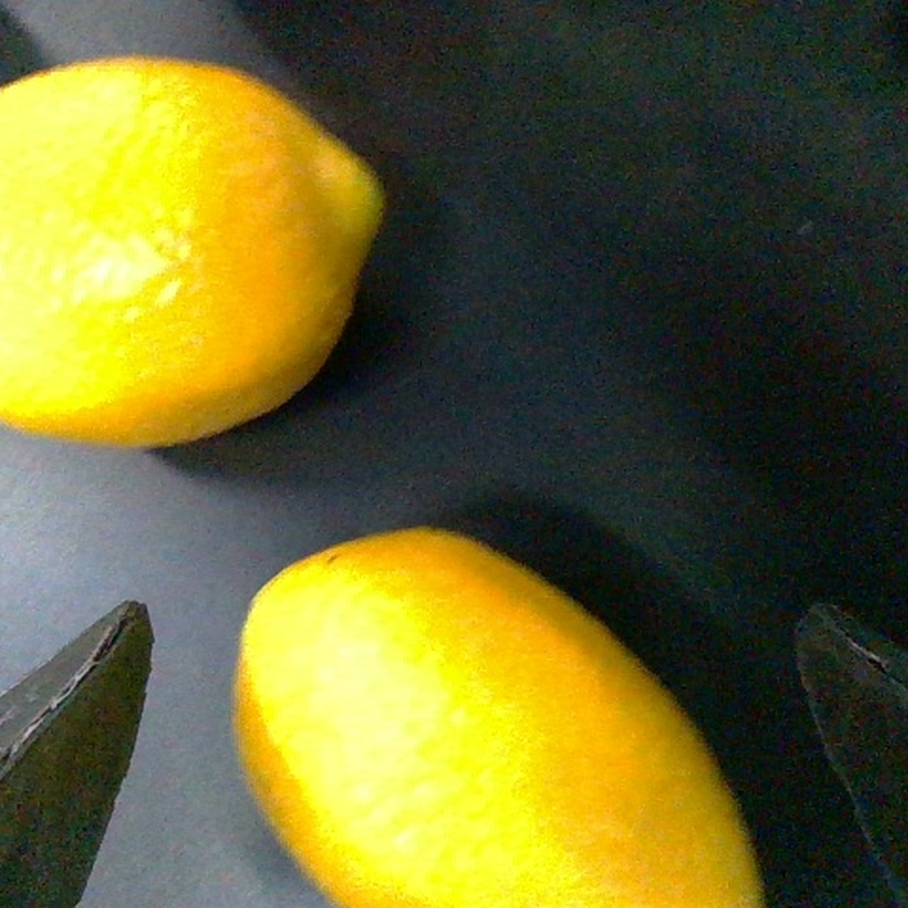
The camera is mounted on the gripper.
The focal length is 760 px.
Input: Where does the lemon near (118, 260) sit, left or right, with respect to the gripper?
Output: left
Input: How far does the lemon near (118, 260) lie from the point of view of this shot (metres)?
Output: 0.107 m
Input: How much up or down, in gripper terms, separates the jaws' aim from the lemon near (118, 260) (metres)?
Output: up: 0.041 m
